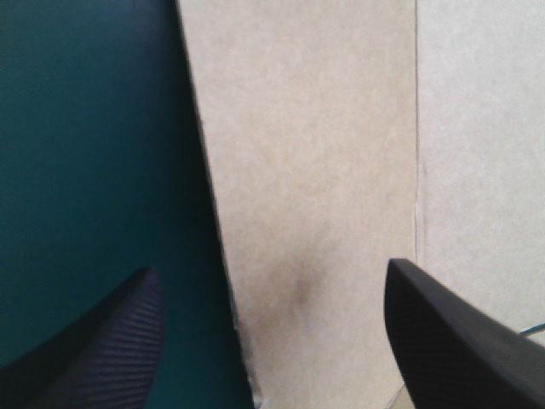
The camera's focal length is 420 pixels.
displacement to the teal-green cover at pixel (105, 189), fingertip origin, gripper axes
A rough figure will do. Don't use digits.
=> left sixty millimetres; up sixteen millimetres; forward forty-one millimetres
